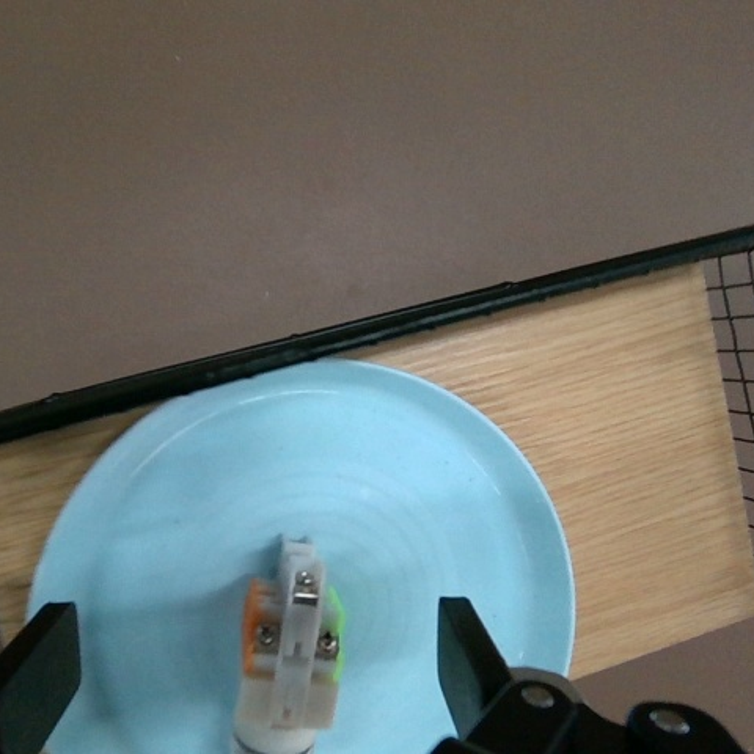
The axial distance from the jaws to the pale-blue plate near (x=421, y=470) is 6.0 cm.
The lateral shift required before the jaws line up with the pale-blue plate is 5.4 cm right.
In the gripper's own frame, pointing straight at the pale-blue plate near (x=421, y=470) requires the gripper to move up.
